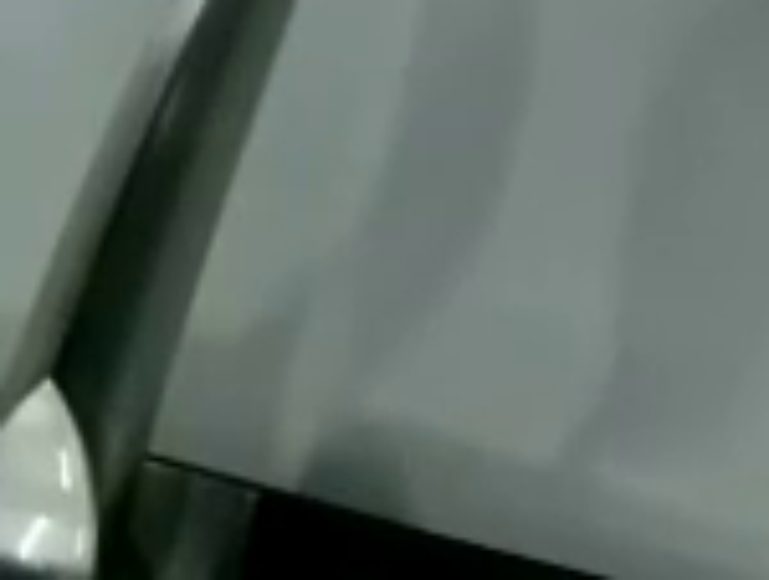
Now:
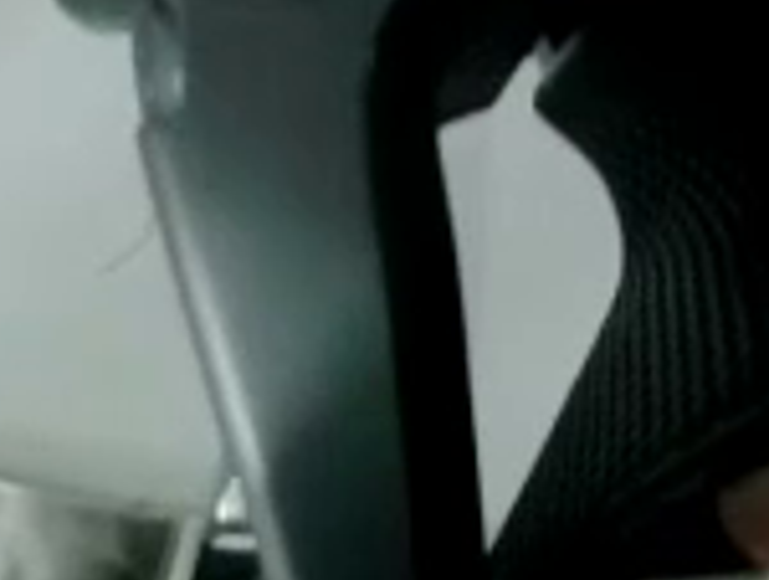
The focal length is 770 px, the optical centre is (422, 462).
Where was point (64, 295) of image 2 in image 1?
out of view
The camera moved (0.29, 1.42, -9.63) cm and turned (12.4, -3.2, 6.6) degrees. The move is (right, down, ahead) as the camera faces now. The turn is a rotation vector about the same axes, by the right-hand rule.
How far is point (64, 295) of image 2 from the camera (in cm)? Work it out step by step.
Same point in image 1: out of view, so can't triangulate
Depth ≈ 28.9 cm
